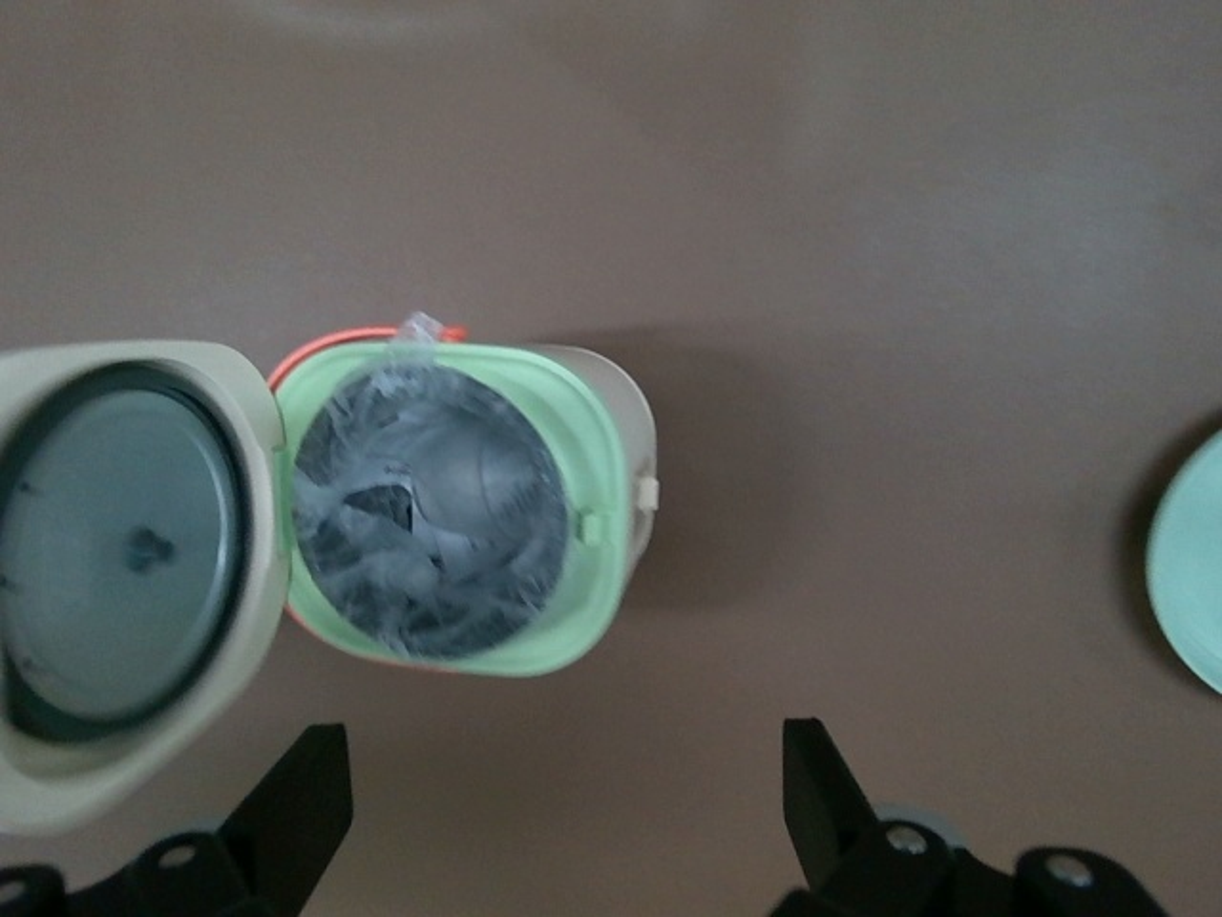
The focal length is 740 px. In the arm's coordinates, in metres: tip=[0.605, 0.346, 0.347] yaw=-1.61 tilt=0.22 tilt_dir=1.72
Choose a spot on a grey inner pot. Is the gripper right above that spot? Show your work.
Grey inner pot: pixel (428, 507)
Going straight down, the gripper lands at: (720, 452)
Error right in the picture ~ -0.105 m
Error up in the picture ~ 0.008 m (as if seen from straight overhead; perspective puts the point's pixel below the landing spot)
Picture right, in the arm's axes = (cos(yaw), sin(yaw)) = (cos(-1.61), sin(-1.61)) = (-0.039, -0.999)
Picture up, in the arm's axes = (-sin(yaw), cos(yaw)) = (0.999, -0.039)
Move = error right * picture right + error up * picture up = -0.105 * (-0.039, -0.999) + 0.008 * (0.999, -0.039) = (0.012, 0.105) m
Goal = tip + move = (0.605, 0.346) + (0.012, 0.105) = (0.617, 0.451) m
Length of the move = sqrt(0.012**2 + 0.105**2) = 0.106 m
Lined up (within 0.02 m)? 0.106 >= 0.02, so no
